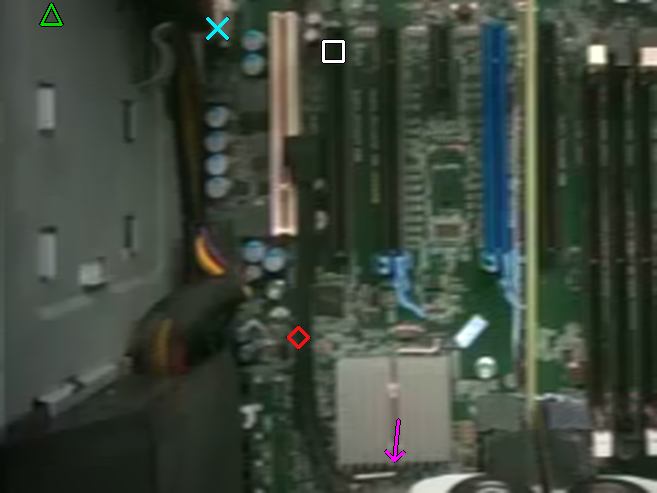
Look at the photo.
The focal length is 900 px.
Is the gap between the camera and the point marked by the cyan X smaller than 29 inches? Yes
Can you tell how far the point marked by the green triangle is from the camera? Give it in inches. 9.9 inches
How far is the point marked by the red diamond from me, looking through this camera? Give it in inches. 13.7 inches
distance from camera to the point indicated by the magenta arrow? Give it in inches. 14.2 inches
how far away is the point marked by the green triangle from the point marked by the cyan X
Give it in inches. 4.6 inches
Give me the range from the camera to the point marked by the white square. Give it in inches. 13.9 inches
